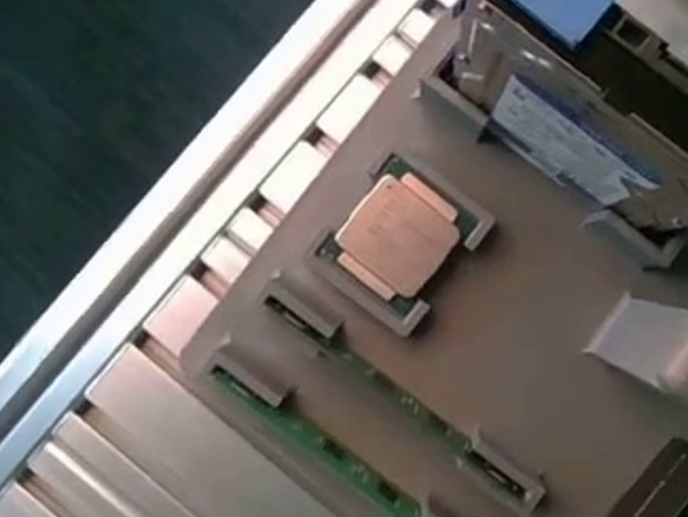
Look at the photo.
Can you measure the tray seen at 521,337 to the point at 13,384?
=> Roughly 22.8 centimeters
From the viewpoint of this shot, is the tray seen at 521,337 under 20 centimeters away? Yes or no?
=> No
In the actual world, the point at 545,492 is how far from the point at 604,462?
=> Roughly 3.4 centimeters
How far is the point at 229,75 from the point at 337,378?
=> Roughly 94.7 centimeters
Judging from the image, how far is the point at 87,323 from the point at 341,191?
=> Roughly 13.0 centimeters
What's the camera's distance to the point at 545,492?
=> Roughly 34.6 centimeters
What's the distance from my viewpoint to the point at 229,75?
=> Roughly 124.9 centimeters
